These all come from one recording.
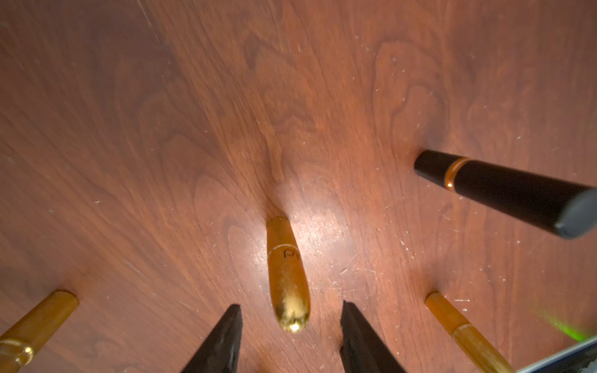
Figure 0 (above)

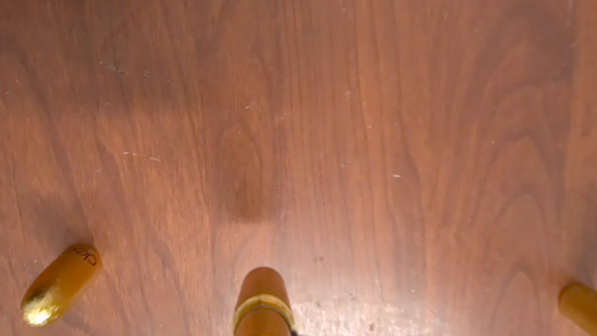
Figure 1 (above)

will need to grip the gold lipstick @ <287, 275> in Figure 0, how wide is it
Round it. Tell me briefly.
Around 2cm, I'd say.
